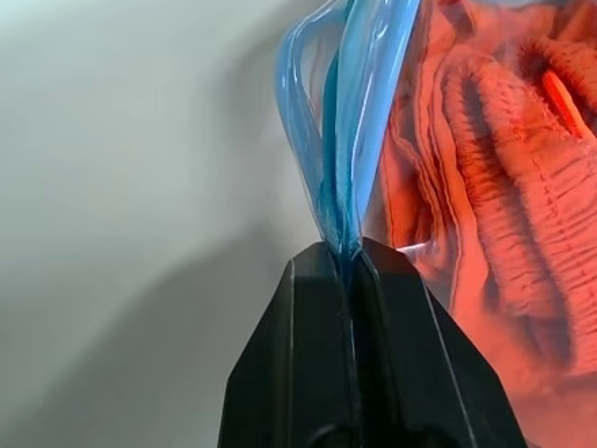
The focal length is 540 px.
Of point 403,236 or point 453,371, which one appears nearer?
point 453,371

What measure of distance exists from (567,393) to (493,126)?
2.52 inches

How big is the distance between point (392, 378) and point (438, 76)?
9.0 centimetres

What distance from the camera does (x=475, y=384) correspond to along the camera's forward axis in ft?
0.213

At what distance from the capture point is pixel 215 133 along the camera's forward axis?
0.141 m

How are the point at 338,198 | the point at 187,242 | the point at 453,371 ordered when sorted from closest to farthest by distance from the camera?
the point at 453,371 → the point at 338,198 → the point at 187,242

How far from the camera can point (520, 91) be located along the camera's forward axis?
133 millimetres

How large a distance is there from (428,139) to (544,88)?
38mm

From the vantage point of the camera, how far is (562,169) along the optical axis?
12.6 centimetres

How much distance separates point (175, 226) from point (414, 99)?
0.064 meters

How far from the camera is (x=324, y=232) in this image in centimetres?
9.2

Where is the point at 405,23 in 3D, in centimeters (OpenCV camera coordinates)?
(2.3, -4.2, 11.2)

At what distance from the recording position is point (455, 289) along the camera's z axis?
4.71 inches

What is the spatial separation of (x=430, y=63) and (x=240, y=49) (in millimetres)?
55

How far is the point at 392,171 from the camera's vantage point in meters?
0.123

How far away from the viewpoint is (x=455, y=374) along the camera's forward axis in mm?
65

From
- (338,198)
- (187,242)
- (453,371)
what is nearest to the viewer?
(453,371)

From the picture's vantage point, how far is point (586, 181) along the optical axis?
126mm

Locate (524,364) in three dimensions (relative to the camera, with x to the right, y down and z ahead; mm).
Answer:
(52, 32, 123)

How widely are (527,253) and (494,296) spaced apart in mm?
12

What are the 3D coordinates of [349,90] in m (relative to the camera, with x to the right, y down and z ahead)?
(0.010, -0.025, 0.100)

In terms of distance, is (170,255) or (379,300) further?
(170,255)

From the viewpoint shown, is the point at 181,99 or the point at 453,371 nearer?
the point at 453,371
